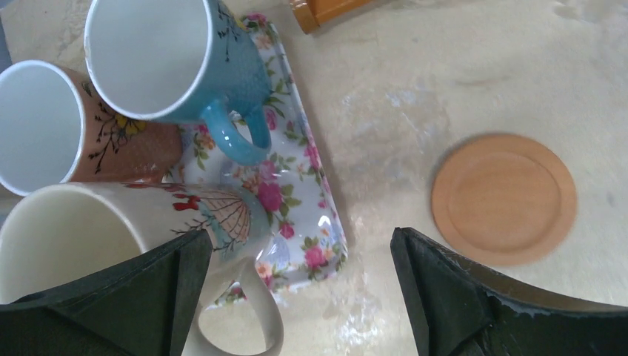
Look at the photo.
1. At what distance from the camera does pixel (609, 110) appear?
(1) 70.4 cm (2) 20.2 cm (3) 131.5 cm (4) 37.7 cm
2
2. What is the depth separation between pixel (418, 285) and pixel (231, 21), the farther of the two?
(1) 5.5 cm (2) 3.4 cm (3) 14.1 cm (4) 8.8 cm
1
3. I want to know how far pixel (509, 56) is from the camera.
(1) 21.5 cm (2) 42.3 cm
1
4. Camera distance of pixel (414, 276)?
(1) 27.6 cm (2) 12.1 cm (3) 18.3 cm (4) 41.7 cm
2
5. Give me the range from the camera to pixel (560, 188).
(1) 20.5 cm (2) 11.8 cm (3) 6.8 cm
1
